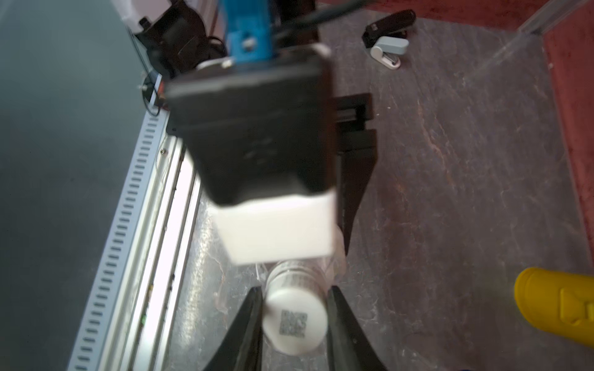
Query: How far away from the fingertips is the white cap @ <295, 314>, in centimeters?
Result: 0.9 cm
